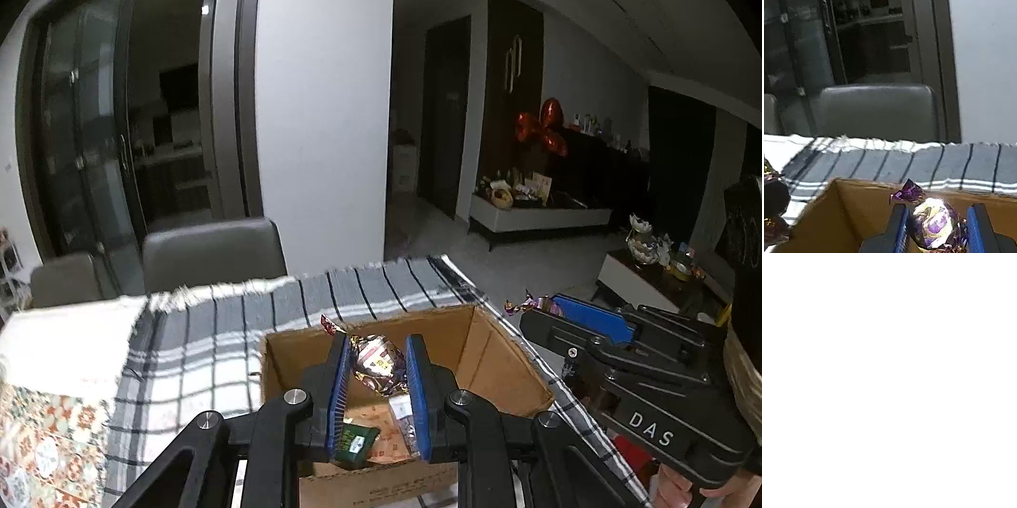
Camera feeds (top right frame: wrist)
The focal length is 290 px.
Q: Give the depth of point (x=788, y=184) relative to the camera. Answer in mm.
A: 625 mm from the camera.
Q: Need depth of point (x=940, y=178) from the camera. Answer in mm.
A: It's roughly 546 mm from the lens.
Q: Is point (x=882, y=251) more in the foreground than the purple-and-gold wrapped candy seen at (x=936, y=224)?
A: Yes.
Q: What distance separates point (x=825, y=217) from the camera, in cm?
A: Estimated at 31.8 cm.
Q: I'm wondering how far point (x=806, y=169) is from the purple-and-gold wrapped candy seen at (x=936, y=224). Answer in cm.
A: It comes to 59.8 cm.
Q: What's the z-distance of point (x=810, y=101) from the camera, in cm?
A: It's about 196.5 cm away.
